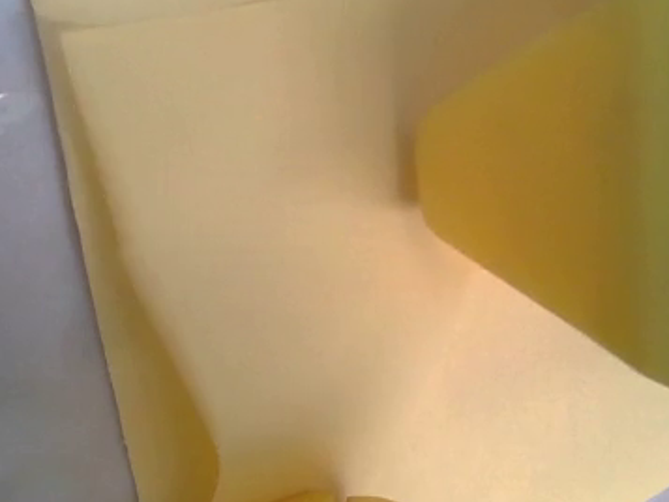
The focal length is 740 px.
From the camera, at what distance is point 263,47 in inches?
3.27

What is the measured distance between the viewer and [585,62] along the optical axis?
6.1 centimetres

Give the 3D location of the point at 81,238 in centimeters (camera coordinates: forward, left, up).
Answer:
(7.4, 2.5, 0.1)

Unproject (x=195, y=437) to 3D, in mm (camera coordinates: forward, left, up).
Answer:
(83, 16, -21)

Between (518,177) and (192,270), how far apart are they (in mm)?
36

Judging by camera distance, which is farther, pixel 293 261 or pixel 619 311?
pixel 293 261

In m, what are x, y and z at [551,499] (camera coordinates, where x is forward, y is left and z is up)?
(0.122, -0.036, -0.041)

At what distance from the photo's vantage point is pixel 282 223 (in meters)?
0.087

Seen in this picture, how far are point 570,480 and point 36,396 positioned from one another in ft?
0.295

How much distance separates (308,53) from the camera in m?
0.086

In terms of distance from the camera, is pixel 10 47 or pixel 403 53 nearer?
pixel 10 47

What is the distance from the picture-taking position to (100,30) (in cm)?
7.3

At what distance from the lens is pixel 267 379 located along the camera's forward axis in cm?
8.8

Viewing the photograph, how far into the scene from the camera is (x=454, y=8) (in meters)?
0.099

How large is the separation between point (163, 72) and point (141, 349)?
29 millimetres

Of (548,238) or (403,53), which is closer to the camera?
(548,238)

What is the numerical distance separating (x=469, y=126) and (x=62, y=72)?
4.3cm

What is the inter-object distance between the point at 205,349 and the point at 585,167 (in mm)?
45

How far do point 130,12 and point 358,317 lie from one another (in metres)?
0.045

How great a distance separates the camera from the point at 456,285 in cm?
10.4

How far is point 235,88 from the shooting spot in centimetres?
8.2
